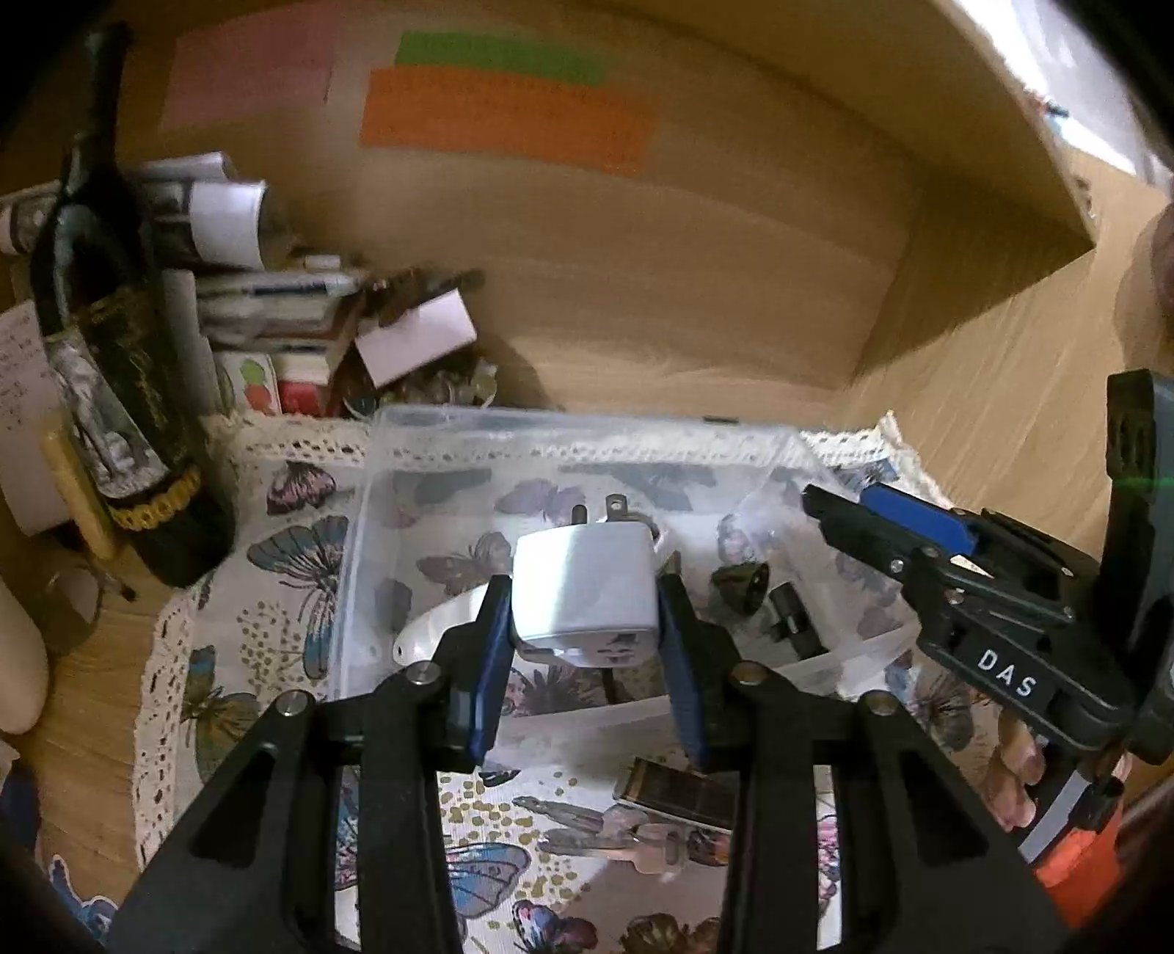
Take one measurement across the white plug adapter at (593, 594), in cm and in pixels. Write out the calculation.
Real span ≈ 3.5 cm
Edge pixels: (512, 595), (656, 594)
Span in the image = √((656 - 512)² + (595 - 594)²) = 144 px
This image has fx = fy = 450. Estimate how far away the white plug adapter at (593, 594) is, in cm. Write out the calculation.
Distance from the camera = focal length × real span / span in the image = 450 × 3.5 / 144 = 10.9 cm
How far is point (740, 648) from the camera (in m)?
0.228
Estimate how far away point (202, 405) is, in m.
0.177
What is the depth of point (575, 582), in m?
0.107
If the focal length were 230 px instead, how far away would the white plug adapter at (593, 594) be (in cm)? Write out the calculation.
Distance from the camera = focal length × real span / span in the image = 230 × 3.5 / 144 = 5.6 cm
